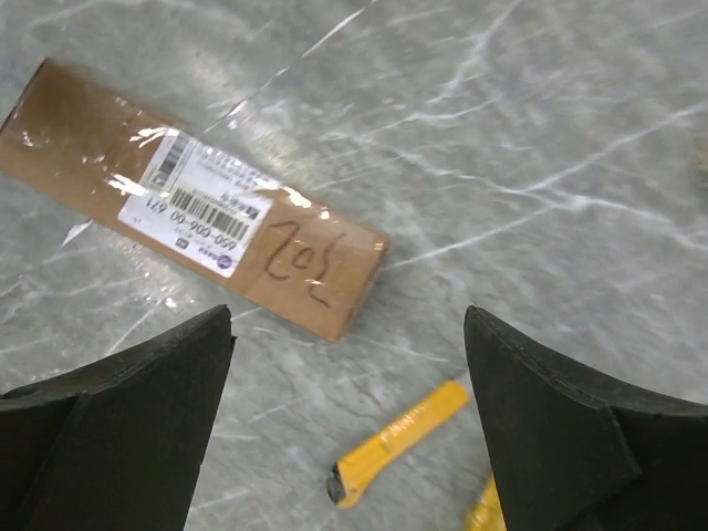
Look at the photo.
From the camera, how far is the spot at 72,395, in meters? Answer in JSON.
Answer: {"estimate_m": 0.073}
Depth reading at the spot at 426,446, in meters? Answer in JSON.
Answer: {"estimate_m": 0.338}
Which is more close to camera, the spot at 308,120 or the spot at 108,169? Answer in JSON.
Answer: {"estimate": "spot at 108,169"}
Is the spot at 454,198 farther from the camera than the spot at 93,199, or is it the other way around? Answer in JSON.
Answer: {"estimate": "spot at 454,198"}
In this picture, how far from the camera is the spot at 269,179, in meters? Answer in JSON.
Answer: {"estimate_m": 0.262}
